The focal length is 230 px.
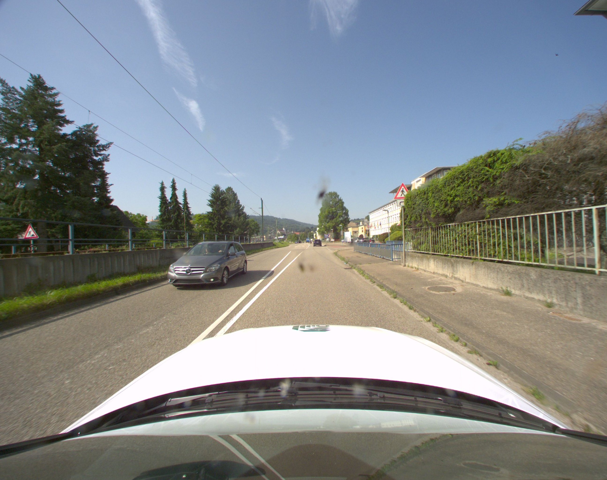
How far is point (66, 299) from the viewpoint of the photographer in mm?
5337

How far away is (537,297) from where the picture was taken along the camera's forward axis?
14.5 feet

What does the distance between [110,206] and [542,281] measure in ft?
144

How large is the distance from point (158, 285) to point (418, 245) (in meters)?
10.5

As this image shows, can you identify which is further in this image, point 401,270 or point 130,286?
point 401,270

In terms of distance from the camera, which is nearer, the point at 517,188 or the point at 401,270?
the point at 517,188

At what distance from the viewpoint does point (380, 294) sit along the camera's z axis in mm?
6433

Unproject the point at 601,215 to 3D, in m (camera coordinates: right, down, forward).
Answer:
(4.53, -0.35, 3.50)

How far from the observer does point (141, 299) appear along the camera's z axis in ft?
20.6

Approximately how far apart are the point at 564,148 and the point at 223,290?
8.50 m

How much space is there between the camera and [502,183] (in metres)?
5.22

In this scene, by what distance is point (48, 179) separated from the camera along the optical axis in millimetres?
23545

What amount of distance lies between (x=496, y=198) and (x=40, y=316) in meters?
10.4

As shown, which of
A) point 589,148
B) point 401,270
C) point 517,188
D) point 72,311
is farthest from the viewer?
point 401,270

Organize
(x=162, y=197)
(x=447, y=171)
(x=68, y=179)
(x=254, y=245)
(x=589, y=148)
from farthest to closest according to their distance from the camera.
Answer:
(x=162, y=197), (x=254, y=245), (x=68, y=179), (x=447, y=171), (x=589, y=148)

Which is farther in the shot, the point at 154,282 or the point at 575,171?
the point at 154,282

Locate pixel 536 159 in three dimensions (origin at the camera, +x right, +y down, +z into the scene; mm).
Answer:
(4487, -1531, 4457)

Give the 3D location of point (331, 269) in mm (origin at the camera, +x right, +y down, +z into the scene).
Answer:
(1235, 1614, 12032)

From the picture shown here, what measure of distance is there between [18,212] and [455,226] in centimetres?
3413

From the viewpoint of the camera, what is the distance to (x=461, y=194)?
6.31 meters

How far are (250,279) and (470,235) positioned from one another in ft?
25.2

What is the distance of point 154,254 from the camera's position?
1077 centimetres

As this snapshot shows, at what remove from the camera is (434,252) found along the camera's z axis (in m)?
8.95
